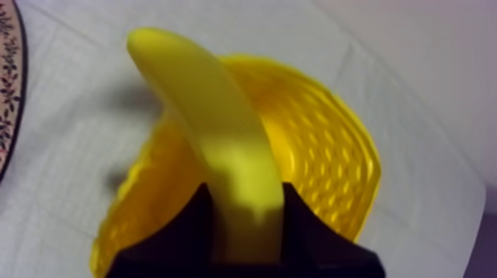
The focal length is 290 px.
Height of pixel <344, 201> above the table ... 72 mm
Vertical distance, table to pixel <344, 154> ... 66 mm
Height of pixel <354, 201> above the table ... 82 mm
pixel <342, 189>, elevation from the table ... 65 mm
